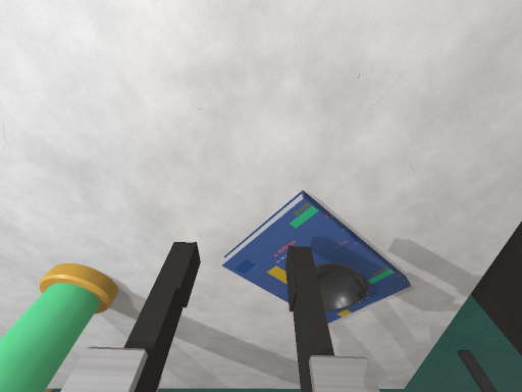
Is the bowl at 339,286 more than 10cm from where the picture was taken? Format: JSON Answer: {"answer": true}
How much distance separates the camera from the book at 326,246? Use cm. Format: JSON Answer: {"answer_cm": 23.0}
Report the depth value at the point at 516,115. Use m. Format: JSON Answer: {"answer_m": 0.165}
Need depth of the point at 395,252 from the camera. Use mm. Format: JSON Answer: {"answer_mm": 251}
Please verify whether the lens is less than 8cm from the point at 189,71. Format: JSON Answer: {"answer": false}
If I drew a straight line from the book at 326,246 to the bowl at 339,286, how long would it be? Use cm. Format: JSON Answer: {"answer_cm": 6.6}
